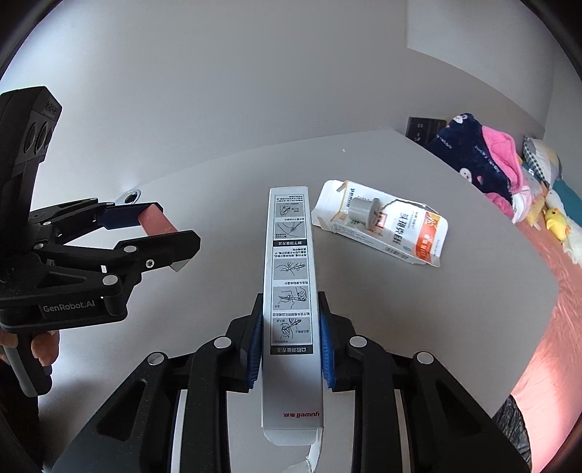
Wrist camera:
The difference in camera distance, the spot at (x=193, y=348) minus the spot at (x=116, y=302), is 9.3 centimetres.
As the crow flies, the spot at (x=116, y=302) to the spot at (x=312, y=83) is 40.7 centimetres.
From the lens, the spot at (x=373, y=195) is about 21.5 centimetres away.
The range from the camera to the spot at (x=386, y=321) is 16.6 centimetres.
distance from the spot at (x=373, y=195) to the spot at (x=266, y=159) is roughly 20.2 centimetres
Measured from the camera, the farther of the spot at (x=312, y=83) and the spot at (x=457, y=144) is the spot at (x=457, y=144).
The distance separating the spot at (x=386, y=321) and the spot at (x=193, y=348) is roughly 16.2 centimetres.
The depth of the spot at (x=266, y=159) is 34.7 centimetres.
